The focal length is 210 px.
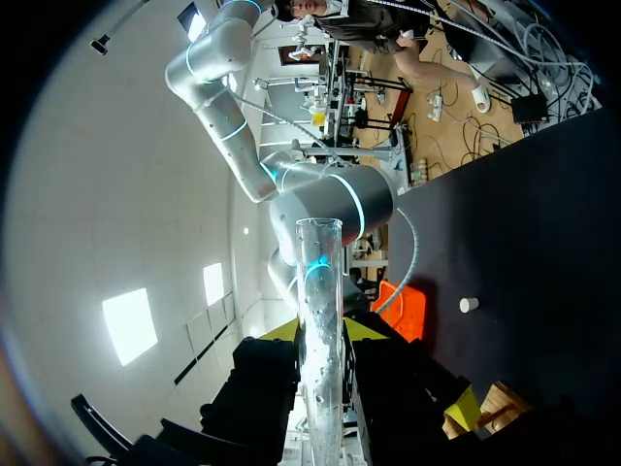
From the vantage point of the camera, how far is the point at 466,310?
0.767ft

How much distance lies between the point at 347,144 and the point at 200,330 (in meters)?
4.810

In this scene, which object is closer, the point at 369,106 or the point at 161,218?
the point at 161,218

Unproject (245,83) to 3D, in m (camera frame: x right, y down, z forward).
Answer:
(-1.741, -3.742, 3.501)

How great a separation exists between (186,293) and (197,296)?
26.5 centimetres

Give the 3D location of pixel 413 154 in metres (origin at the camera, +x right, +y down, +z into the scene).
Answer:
(0.940, -0.888, 1.790)

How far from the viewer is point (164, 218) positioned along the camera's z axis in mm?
1776

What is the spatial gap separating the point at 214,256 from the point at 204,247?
0.385 metres

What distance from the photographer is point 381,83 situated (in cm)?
192.8

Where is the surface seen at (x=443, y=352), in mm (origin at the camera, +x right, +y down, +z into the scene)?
(237, 211, 303)

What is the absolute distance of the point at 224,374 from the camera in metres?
2.732

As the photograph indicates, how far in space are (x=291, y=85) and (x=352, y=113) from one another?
8.763 ft

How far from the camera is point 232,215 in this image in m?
3.636

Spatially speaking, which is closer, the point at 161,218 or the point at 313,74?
the point at 161,218

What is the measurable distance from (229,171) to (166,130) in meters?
2.001

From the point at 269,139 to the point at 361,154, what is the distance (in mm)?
4036

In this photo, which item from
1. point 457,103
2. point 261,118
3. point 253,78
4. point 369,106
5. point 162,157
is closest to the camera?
point 457,103

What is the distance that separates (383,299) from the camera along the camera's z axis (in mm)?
516

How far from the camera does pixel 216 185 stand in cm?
307.7

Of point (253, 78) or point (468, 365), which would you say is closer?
point (468, 365)

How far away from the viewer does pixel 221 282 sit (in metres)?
3.202

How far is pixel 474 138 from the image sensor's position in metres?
0.902

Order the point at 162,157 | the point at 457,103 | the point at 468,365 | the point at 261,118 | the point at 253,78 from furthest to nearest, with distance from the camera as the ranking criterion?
the point at 261,118, the point at 253,78, the point at 162,157, the point at 457,103, the point at 468,365
